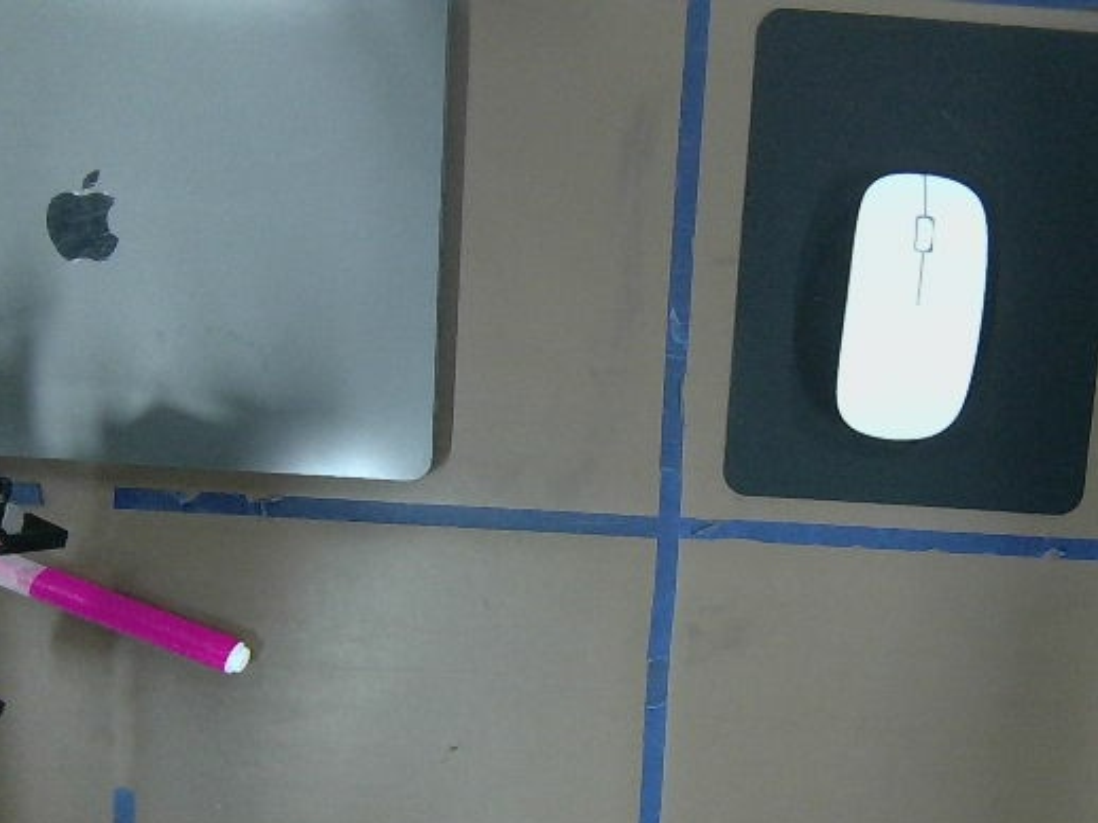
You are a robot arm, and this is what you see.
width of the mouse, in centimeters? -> 5.7
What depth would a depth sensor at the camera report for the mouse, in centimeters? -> 41.3
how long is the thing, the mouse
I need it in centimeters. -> 11.2
